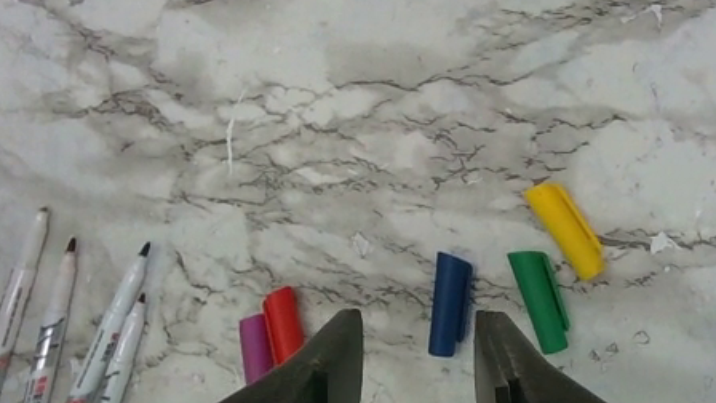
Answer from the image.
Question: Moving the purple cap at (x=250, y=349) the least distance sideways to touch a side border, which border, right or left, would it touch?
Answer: left

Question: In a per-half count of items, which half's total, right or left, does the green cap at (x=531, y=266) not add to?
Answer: left

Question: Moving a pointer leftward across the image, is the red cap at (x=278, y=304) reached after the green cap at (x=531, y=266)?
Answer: yes

